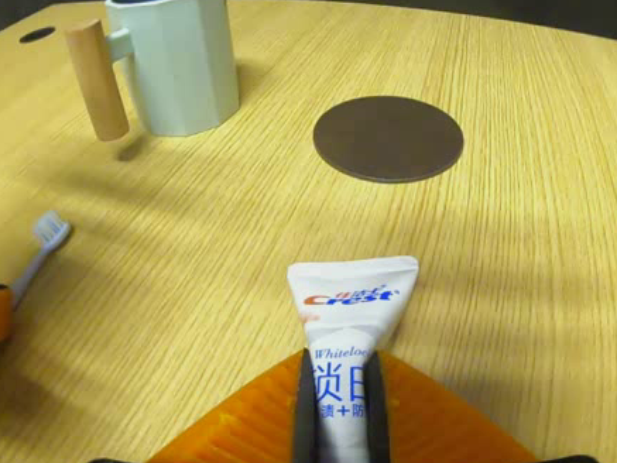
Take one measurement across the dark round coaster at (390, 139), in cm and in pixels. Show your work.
True size: about 9.0 cm
Edge pixels: (314, 139), (463, 139)
Apparent size = 463 - 314 = 149 px
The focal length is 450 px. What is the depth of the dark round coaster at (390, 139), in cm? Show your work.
Depth = focal length * true size / apparent size = 450 * 9.0 / 149 = 27.2 cm
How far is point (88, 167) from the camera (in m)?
0.26
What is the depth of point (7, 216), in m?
0.22
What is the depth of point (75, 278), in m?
0.19
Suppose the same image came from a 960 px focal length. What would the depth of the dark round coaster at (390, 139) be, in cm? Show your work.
Depth = focal length * true size / apparent size = 960 * 9.0 / 149 = 58.0 cm
